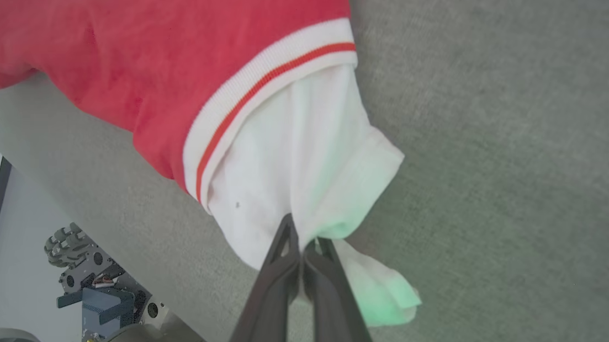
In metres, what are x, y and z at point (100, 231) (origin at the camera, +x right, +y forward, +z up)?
(-0.163, 0.209, -0.048)

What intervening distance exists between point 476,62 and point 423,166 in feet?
0.178

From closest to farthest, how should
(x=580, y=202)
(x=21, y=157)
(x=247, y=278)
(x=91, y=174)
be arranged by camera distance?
1. (x=580, y=202)
2. (x=247, y=278)
3. (x=91, y=174)
4. (x=21, y=157)

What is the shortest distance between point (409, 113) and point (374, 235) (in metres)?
0.064

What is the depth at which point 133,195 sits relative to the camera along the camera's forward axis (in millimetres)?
195

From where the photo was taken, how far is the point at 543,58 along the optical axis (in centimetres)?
12.3

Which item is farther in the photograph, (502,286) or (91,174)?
(91,174)

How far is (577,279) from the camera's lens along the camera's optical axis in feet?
0.390

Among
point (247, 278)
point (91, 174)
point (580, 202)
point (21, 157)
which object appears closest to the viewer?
point (580, 202)

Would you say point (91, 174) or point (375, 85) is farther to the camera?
point (91, 174)

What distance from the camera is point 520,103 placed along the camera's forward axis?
4.92 inches

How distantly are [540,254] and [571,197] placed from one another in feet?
0.094

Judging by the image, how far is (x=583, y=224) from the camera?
0.389 ft

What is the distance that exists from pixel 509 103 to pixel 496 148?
21mm

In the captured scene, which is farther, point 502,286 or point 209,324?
point 209,324

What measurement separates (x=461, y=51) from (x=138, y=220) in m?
0.226

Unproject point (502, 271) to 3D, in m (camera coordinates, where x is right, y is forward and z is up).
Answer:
(0.092, 0.128, -0.047)

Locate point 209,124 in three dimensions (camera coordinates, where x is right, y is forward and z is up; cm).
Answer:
(-4.4, 12.4, 2.1)

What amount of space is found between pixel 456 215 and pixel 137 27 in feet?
0.662

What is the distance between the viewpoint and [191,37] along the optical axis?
0.487ft

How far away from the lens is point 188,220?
17.9cm

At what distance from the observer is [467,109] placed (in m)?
0.131

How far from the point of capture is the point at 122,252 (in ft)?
0.661
